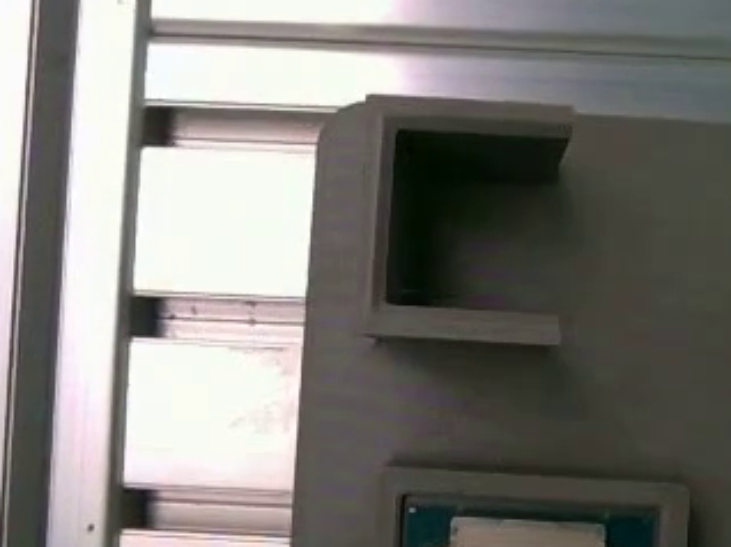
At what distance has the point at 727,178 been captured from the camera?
6.98 inches

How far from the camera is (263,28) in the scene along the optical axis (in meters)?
0.199

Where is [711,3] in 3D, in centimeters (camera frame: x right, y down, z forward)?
(7.3, -5.7, 18.8)

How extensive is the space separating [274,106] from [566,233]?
6.7 cm

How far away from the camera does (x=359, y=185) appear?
18.6cm

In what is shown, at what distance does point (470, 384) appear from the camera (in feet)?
0.589

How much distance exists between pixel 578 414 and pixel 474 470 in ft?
0.076

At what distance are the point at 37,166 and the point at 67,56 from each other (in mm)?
24

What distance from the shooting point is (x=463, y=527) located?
0.167 m

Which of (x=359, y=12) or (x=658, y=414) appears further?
(x=359, y=12)

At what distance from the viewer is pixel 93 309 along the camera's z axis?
196 mm

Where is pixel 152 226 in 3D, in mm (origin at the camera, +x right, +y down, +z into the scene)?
(-44, -10, 197)

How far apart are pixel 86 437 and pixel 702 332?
5.03 inches

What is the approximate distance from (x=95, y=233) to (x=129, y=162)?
0.054ft

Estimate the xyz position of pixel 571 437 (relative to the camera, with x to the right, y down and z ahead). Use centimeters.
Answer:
(4.1, 3.2, 17.6)

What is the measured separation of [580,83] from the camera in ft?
0.621

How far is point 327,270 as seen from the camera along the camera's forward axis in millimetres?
186

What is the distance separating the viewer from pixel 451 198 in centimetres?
18.3

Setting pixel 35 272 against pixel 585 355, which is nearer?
pixel 585 355

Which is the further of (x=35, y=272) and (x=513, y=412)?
(x=35, y=272)

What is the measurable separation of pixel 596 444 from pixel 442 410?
31mm
